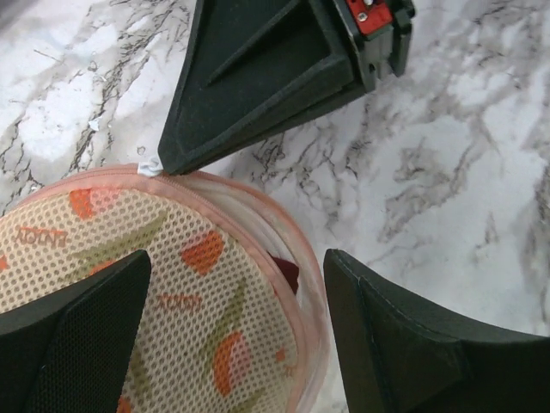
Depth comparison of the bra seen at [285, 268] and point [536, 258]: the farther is point [536, 258].
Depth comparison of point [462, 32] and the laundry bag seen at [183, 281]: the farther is point [462, 32].
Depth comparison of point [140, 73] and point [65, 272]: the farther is point [140, 73].
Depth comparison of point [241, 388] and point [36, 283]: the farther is point [241, 388].
